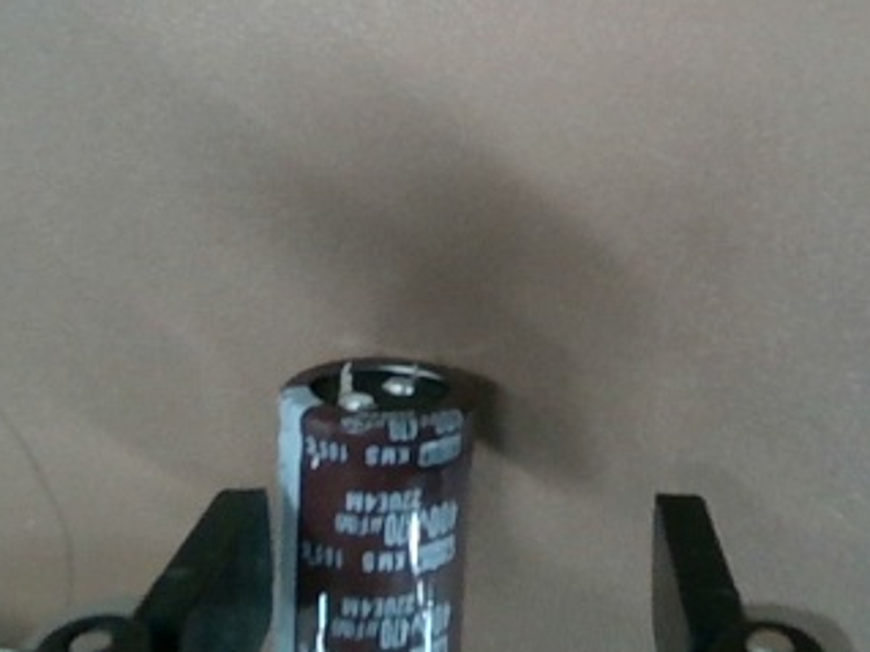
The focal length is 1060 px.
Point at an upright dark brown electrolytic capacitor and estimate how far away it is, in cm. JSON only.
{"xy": [369, 538], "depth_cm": 15.0}
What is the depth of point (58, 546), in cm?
18.3
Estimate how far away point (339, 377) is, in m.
0.167
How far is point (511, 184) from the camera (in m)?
0.172
